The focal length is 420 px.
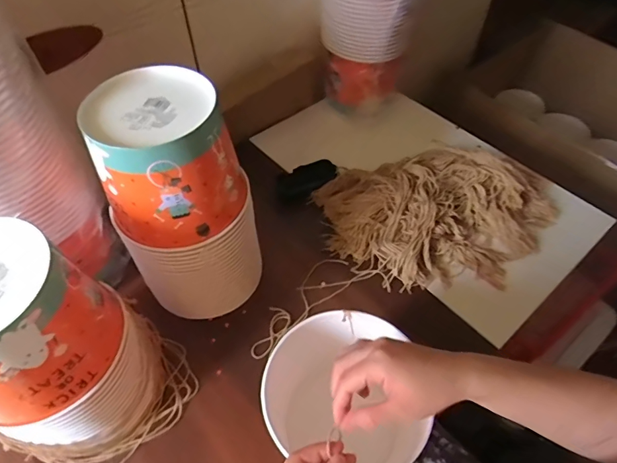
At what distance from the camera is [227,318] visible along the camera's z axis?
1.999ft

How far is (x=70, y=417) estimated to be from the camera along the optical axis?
1.402 ft

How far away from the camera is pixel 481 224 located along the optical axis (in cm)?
71.0

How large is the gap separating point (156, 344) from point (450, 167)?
1.828ft

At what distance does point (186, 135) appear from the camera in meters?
0.39

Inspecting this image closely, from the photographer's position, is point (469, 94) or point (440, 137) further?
point (469, 94)

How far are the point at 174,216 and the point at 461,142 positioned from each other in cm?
64.5

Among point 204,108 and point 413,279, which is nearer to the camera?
point 204,108

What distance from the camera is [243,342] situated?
0.59 meters

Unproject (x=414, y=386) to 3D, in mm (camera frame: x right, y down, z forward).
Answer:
(84, 123, 337)

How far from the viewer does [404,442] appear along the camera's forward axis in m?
0.39

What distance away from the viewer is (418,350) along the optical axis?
35.9 cm

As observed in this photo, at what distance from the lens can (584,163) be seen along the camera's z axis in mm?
1032

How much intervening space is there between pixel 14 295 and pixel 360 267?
1.493 feet

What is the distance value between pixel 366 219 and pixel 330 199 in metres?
0.08

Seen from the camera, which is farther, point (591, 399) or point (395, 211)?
point (395, 211)

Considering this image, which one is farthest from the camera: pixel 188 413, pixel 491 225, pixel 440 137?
pixel 440 137

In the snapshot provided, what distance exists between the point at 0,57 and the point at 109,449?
0.43 m

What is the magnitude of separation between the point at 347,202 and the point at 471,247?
21.1 cm

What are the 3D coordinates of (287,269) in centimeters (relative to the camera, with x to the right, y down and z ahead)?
(-3.3, 5.8, 65.3)

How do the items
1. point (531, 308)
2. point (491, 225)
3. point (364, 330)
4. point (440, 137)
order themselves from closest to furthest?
point (364, 330)
point (531, 308)
point (491, 225)
point (440, 137)

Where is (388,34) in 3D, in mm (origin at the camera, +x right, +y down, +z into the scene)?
(141, -348, 749)

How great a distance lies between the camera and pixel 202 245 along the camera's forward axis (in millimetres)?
483
